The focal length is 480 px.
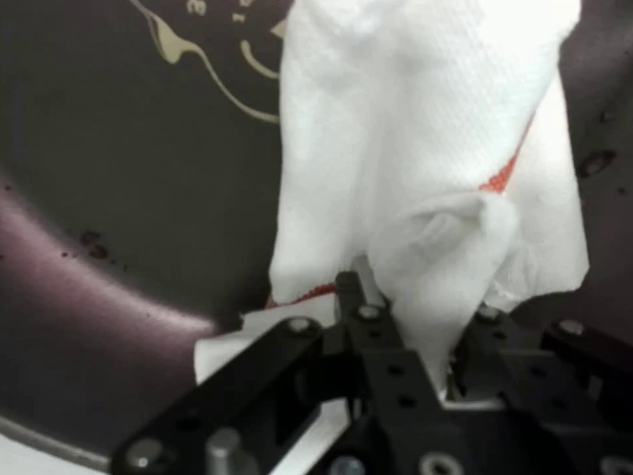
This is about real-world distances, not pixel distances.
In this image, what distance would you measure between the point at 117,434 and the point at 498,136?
0.505 feet

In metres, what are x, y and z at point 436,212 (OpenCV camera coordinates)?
(0.033, -0.007, 0.136)

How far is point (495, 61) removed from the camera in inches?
4.96

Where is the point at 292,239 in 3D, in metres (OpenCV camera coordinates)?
(-0.008, 0.001, 0.165)

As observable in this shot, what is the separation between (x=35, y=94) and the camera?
0.16m

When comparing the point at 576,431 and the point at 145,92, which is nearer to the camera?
the point at 576,431

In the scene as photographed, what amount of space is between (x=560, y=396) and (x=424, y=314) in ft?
0.14

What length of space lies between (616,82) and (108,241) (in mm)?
183

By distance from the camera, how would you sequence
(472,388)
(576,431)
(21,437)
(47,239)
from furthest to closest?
(47,239), (21,437), (472,388), (576,431)

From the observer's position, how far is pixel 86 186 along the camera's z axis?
0.572ft

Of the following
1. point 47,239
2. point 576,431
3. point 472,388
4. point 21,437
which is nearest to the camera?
point 576,431

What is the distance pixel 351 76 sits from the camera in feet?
0.47

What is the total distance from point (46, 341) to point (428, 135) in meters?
0.15

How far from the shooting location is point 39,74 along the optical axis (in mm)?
157

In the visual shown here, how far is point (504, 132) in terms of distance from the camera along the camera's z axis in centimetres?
13.4

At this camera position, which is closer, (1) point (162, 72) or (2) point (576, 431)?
(2) point (576, 431)

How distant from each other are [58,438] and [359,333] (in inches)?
4.32

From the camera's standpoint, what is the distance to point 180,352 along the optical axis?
0.630ft

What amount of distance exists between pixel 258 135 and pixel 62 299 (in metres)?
0.10

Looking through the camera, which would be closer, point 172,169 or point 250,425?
point 250,425

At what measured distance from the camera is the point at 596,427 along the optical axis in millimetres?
81

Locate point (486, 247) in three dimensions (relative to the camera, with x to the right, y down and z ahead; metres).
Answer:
(0.044, 0.003, 0.126)

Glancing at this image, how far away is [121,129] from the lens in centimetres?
16.4
